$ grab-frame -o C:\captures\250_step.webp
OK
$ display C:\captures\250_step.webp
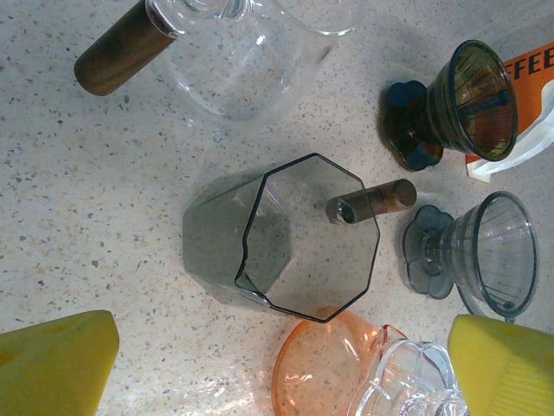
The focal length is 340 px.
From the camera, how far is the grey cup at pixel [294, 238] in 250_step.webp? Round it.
16 cm.
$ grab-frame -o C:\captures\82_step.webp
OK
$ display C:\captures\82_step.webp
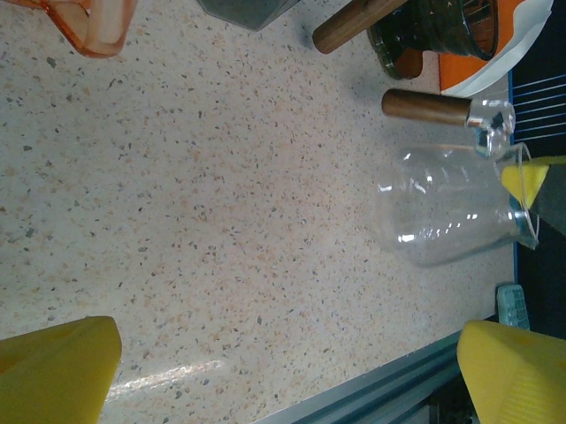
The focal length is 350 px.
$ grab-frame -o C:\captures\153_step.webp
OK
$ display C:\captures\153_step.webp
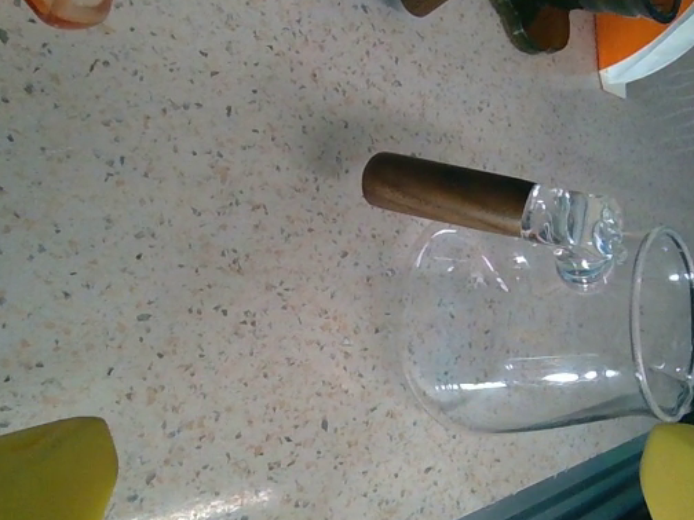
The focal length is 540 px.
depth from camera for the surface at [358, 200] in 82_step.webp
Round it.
30 cm.
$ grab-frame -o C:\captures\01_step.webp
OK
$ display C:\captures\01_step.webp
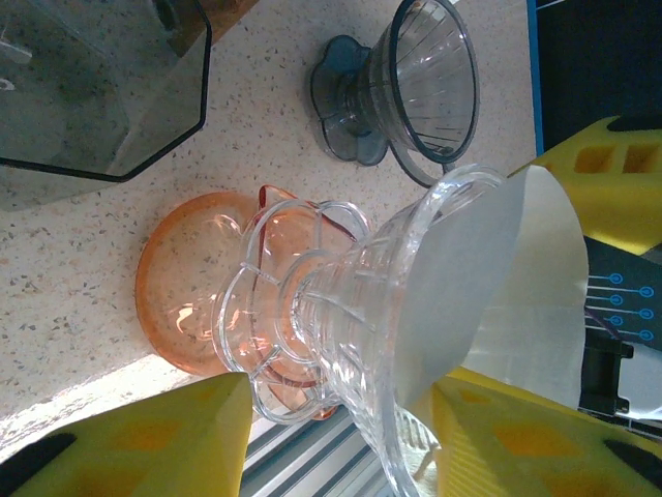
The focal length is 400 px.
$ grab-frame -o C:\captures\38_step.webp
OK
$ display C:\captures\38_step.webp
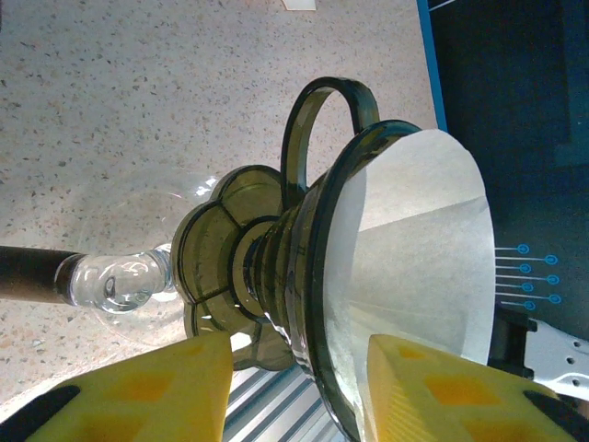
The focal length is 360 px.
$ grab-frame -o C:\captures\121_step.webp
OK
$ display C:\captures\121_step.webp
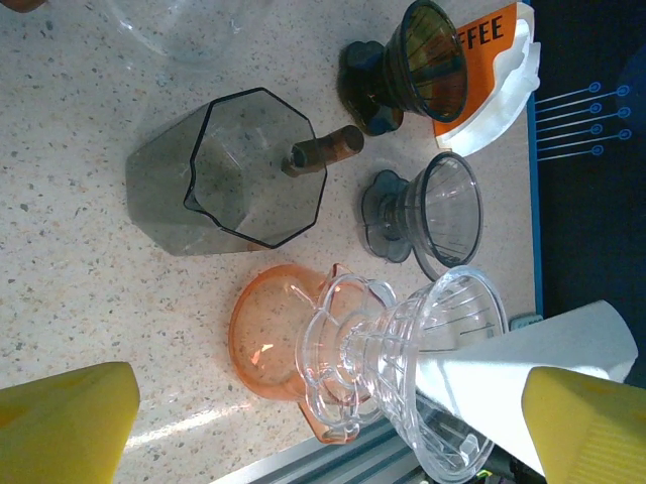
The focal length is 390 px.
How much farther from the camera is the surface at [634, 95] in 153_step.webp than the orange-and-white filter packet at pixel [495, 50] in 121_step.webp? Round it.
7 cm.
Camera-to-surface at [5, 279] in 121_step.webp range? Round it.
20 cm.
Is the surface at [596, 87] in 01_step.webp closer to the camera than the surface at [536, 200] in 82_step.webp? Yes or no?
No.
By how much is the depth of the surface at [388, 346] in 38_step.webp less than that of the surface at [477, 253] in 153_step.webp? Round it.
22 cm.
